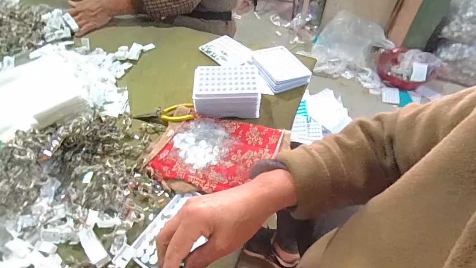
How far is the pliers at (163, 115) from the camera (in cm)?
54.3
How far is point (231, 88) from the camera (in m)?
0.518
